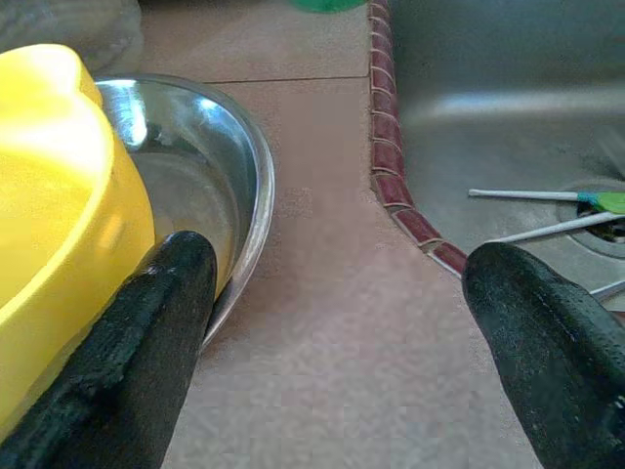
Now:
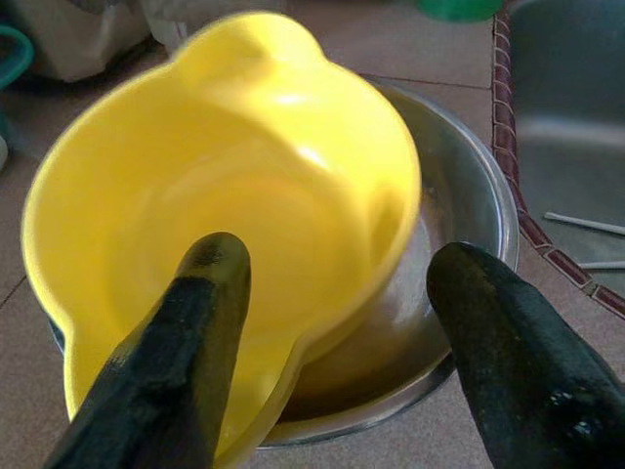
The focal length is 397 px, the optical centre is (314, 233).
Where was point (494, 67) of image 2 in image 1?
[371, 53]
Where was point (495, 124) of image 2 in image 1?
[374, 113]
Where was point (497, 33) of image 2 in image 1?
[373, 17]
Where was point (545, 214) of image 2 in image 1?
[469, 191]
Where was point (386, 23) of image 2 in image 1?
[259, 24]
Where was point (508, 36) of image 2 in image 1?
[386, 19]
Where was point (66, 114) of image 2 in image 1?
out of view
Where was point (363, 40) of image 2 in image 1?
[235, 45]
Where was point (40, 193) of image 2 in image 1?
out of view
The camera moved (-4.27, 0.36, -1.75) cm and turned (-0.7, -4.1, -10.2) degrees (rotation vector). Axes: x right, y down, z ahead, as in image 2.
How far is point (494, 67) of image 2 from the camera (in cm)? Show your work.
Match in image 1: (371, 53)
Lens distortion: small
Corrected for the turn = (371, 53) rotated by (0.7, 4.1, 10.2) degrees = (433, 60)
Disparity in x = 433 - 494 = -61 px
Pixels from centre = 433 - 314 = 119 px
Depth = (focal length × move right - pixels from centre × move ahead) / disparity = (397 × (-4.27) - 119 × (-1.75)) / (-61) = (-1695.19 - (-208.25)) / (-61) = -1486.94 / (-61) = 24.4 cm
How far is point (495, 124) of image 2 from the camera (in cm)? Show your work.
Match in image 1: (374, 113)
Lens distortion: small
Corrected for the turn = (374, 113) rotated by (0.7, 4.1, 10.2) degrees = (425, 121)
Disparity in x = 425 - 495 = -70 px
Pixels from centre = 425 - 314 = 111 px
Depth = (focal length × move right - pixels from centre × move ahead) / disparity = (397 × (-4.27) - 111 × (-1.75)) / (-70) = (-1695.19 - (-194.25)) / (-70) = -1500.94 / (-70) = 21.4 cm
